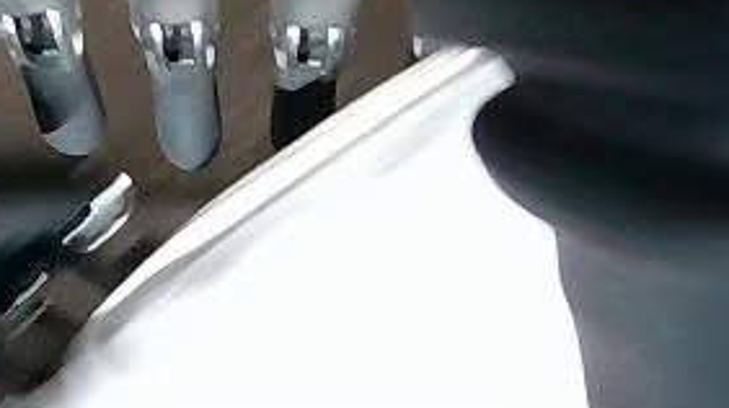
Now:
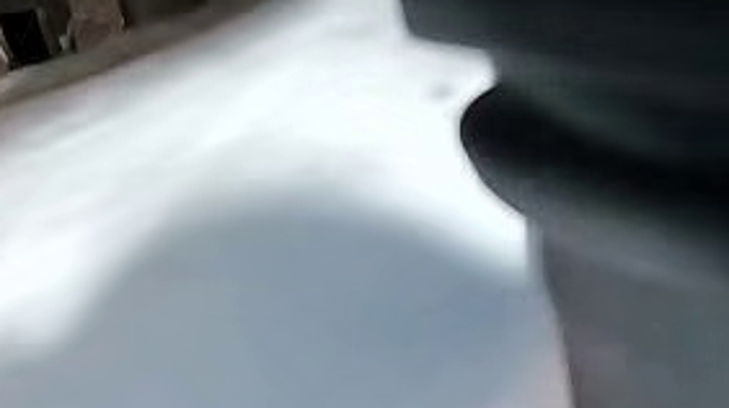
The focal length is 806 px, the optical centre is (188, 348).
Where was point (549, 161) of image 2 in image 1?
on the gripper
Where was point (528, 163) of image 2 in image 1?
on the gripper
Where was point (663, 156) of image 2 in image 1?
on the gripper
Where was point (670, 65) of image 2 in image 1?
on the gripper
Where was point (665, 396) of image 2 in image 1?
on the gripper
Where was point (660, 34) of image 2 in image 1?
on the gripper
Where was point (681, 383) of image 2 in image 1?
on the gripper
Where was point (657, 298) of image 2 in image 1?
on the gripper
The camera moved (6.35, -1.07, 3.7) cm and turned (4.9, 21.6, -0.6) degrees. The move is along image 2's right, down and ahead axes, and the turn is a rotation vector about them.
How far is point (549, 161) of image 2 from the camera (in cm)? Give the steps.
Match in image 1: it moves with the camera, so can't triangulate
Depth by eye ≈ 6.2 cm
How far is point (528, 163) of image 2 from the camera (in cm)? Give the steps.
Match in image 1: it moves with the camera, so can't triangulate
Depth by eye ≈ 6.3 cm
